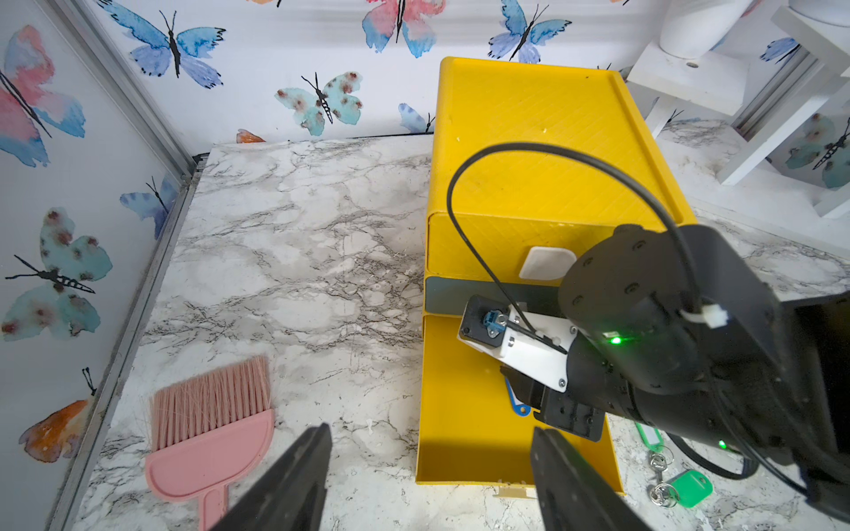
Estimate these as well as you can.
| fingers to the pink hand brush at x=211, y=437 forward along the tool axis | 5.7 in. |
| side offset from the fingertips to the pink hand brush at x=211, y=437 | 9.1 in to the left. |
